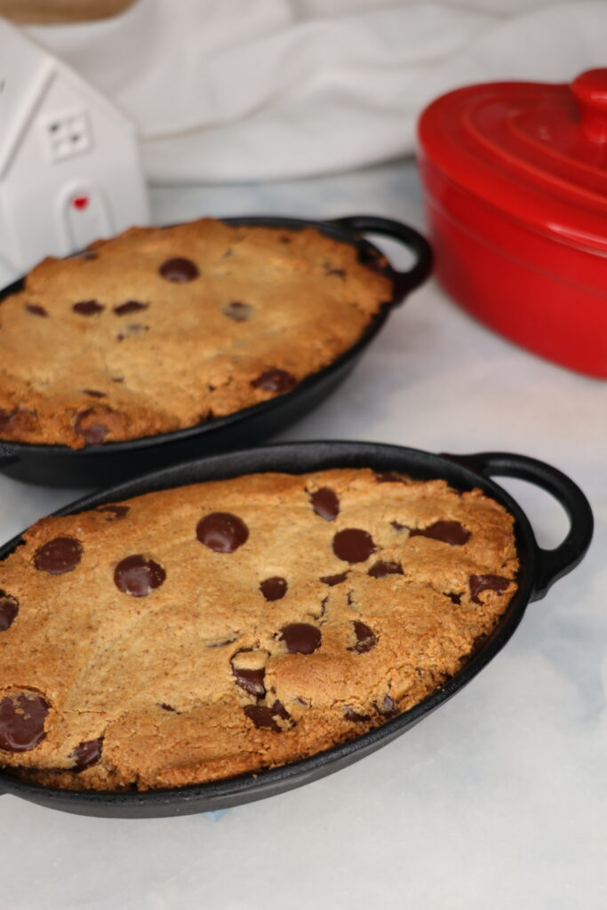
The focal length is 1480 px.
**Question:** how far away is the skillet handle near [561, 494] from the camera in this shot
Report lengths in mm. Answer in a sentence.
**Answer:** Measured from the camera, the skillet handle near [561, 494] is 404 mm away.

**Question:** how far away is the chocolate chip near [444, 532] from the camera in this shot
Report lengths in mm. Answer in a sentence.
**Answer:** Measured from the camera, the chocolate chip near [444, 532] is 404 mm away.

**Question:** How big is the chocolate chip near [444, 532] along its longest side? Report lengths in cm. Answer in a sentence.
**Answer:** From one end to the other, the chocolate chip near [444, 532] is roughly 1.6 cm.

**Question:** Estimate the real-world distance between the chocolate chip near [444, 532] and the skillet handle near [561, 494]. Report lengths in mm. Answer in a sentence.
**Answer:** The distance separating the chocolate chip near [444, 532] and the skillet handle near [561, 494] is roughly 34 mm.

